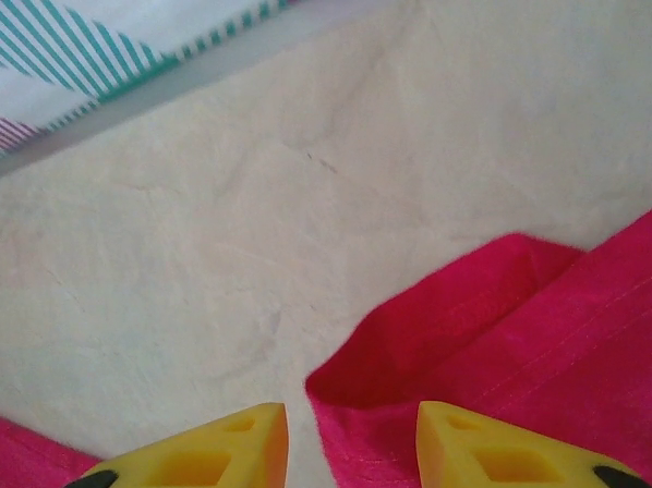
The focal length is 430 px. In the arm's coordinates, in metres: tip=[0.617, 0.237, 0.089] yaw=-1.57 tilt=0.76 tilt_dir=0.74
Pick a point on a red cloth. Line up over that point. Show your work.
Red cloth: at (565, 343)
Spot straight below the gripper: (437, 382)
Offset right in the image: about 0.037 m
Offset up in the image: about 0.014 m
Image right, in the arm's axes = (cos(yaw), sin(yaw)) = (cos(-1.57), sin(-1.57)) = (0.001, -1.000)
Image up, in the arm's axes = (-sin(yaw), cos(yaw)) = (1.000, 0.001)
Move = offset right * image right + offset up * image up = 0.037 * (0.001, -1.000) + 0.014 * (1.000, 0.001) = (0.014, -0.037) m
Goal = tip + move = (0.617, 0.237) + (0.014, -0.037) = (0.631, 0.200) m
Distance to move = sqrt(0.014^2 + (-0.037)^2) = 0.040 m
Already lined up (within 0.02 m)? 0.040 >= 0.02, so no
